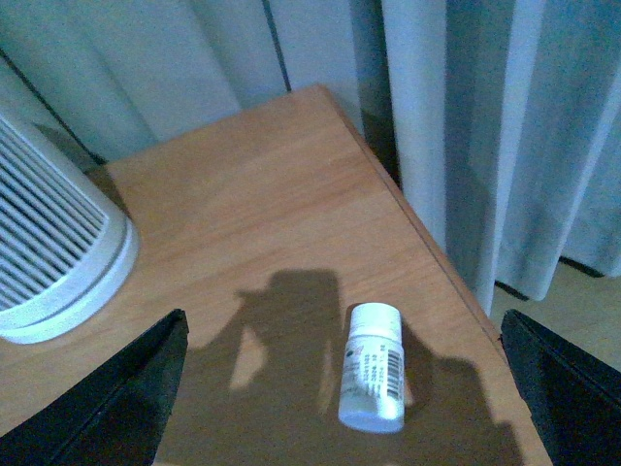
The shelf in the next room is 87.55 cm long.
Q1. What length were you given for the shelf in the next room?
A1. 87.55 cm

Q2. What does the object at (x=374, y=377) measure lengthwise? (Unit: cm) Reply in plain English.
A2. The actual length of the object at (x=374, y=377) is close to 6.2 centimeters.

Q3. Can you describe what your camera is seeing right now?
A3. A small pale, glossy object with a narrower middle lies on a brown wood-look surface between two dark gripper fingers, with a ribbed light-coloured object at the left and bluish-grey curtains behind.

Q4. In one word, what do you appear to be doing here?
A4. Grasping

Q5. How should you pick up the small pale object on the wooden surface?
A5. Gently, gripping its narrower middle.

